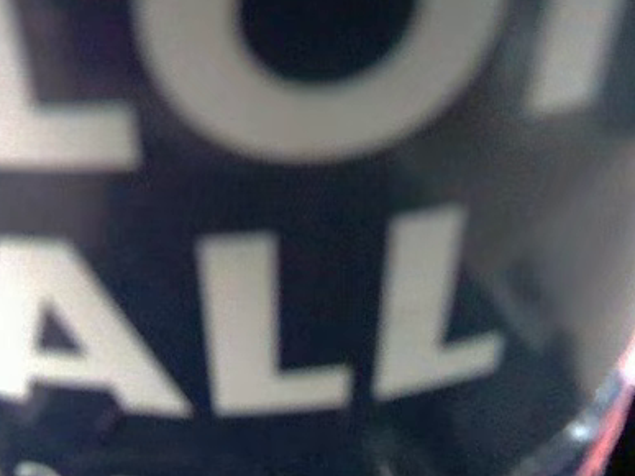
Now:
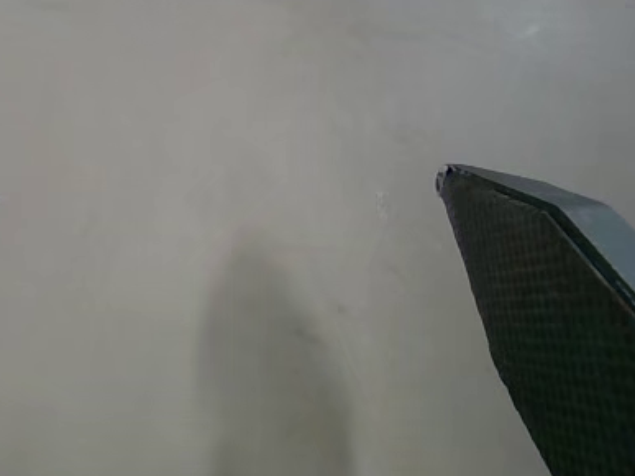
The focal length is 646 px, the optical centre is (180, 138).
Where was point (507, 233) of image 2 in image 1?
on the gripper
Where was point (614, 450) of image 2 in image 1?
on the gripper
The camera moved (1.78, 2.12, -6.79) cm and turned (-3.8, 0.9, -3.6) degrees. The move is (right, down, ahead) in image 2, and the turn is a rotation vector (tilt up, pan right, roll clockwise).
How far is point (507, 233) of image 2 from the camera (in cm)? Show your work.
In image 1: it moves with the camera, so can't triangulate
Depth ≈ 8.2 cm
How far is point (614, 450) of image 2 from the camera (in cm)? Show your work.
In image 1: it moves with the camera, so can't triangulate
Depth ≈ 6.2 cm
